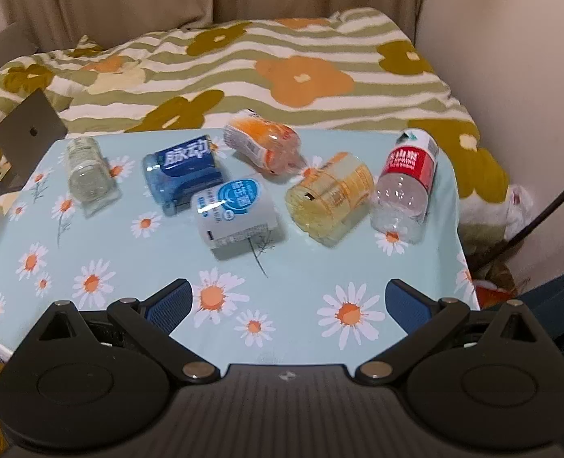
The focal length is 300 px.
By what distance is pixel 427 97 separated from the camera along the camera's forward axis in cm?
66.8

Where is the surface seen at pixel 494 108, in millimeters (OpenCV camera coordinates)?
(654, -361, 702)

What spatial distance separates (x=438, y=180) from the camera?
0.331 meters

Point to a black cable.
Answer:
[561,199]

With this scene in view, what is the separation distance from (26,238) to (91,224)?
135 mm

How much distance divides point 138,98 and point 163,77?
5.00 inches

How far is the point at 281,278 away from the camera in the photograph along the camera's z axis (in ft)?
0.974

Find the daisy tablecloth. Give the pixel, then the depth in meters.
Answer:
(282, 285), 0.293 meters

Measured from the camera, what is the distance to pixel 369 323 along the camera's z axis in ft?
0.875

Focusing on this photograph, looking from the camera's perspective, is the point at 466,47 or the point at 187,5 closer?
the point at 466,47

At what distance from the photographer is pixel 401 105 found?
2.217ft

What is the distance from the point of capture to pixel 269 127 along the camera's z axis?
0.334 meters

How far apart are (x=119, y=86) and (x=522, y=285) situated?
4.622 ft

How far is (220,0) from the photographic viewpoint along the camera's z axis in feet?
3.501

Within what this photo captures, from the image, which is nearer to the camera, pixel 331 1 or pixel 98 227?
pixel 98 227

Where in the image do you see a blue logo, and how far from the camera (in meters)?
(230, 214), 0.276 meters

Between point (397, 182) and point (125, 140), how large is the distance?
411mm

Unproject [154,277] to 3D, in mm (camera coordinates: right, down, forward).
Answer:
(-136, 52, 301)

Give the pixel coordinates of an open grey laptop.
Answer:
(28, 135)

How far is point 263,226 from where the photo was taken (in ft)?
0.960

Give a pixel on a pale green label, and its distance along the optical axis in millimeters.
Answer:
[83,152], 336 millimeters

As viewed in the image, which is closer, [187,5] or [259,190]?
[259,190]
